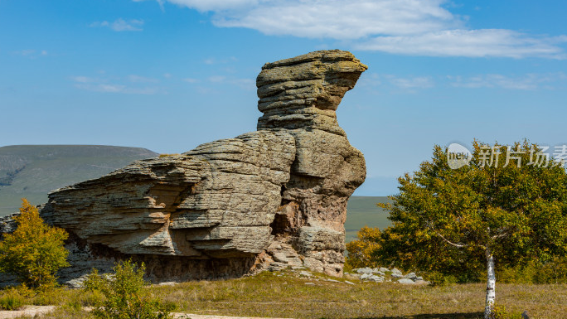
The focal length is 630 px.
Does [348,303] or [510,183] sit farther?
[348,303]

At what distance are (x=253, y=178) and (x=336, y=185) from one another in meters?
8.72

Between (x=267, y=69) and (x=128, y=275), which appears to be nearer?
(x=128, y=275)

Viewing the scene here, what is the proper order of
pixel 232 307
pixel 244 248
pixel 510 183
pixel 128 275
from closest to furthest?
pixel 128 275 < pixel 510 183 < pixel 232 307 < pixel 244 248

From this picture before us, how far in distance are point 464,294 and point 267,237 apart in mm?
14854

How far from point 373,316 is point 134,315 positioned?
48.4ft

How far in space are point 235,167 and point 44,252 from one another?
46.0ft

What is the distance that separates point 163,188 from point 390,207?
687 inches

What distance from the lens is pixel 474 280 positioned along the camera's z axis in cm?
5693

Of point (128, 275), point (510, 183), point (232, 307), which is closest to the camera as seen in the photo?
point (128, 275)

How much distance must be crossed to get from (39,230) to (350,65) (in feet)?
85.7

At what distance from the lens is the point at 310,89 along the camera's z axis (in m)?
50.3

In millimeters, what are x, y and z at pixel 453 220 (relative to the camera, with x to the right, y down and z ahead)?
(7875, 2836, 29017)

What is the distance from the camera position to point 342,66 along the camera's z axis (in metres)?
50.1

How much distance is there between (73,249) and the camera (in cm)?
4912

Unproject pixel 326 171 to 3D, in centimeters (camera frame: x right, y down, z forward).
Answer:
(342, 99, 5050)

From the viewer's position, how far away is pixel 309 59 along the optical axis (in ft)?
168

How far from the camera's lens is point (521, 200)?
29.6m

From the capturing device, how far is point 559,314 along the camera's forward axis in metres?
29.7

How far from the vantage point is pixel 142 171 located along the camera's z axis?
139 feet

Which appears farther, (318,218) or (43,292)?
(318,218)

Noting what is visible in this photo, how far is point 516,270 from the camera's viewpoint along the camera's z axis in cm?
5854

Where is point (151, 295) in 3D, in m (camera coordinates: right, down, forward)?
(-4.87, 5.01, 23.42)
